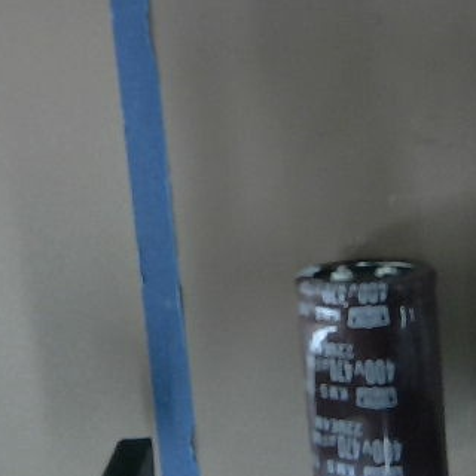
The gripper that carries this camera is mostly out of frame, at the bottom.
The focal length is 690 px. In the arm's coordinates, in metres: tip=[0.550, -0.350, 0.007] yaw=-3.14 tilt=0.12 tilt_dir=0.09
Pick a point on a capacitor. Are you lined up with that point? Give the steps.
Capacitor: at (372, 390)
Spot straight below the gripper: (325, 462)
Gap right in the image ≈ 0.010 m
Gap up in the image ≈ 0.025 m
Image right, in the arm's axes = (cos(yaw), sin(yaw)) = (cos(-3.14), sin(-3.14)) = (-1.000, -0.002)
Image up, in the arm's axes = (-sin(yaw), cos(yaw)) = (0.002, -1.000)
Move = gap right × image right + gap up × image up = 0.010 × (-1.000, -0.002) + 0.025 × (0.002, -1.000) = (-0.010, -0.025) m
New position = tip + move = (0.550, -0.350) + (-0.010, -0.025) = (0.540, -0.375) m
Length of the move = √((-0.010)² + (-0.025)²) = 0.027 m
Lined up (within 0.02 m)? 0.027 ≥ 0.02, so no
